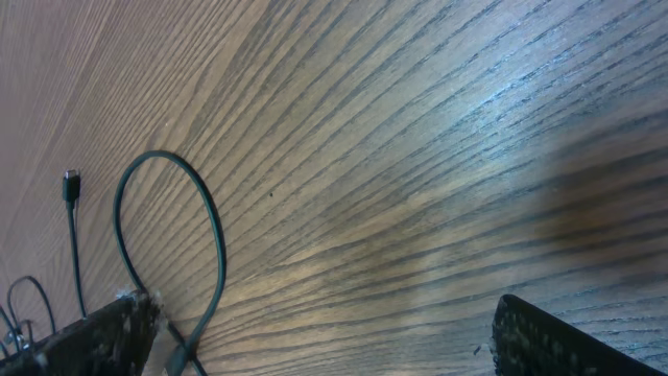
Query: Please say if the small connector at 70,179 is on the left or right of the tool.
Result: Looks like left.
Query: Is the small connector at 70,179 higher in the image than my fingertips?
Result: Yes.
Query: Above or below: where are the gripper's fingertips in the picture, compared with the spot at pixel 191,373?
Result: The gripper's fingertips appear above the spot at pixel 191,373 in the picture.
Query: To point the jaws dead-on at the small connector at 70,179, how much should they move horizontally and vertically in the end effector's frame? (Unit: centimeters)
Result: Shift 23.9 cm to the left and 5.0 cm down.
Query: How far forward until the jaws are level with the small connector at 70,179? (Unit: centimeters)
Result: Close to 20.7 cm.
